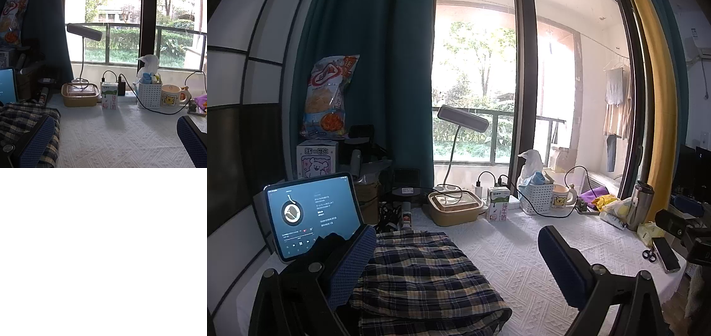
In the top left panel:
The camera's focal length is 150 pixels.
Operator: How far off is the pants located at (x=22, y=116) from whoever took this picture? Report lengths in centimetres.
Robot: 41.5 centimetres
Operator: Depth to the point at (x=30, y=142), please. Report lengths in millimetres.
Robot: 82 millimetres
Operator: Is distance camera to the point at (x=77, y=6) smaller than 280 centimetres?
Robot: yes
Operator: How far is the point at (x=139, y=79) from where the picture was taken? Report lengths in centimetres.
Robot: 62.0 centimetres
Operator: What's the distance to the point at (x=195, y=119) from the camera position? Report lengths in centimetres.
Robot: 49.7 centimetres
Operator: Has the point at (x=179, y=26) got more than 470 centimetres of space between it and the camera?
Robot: no
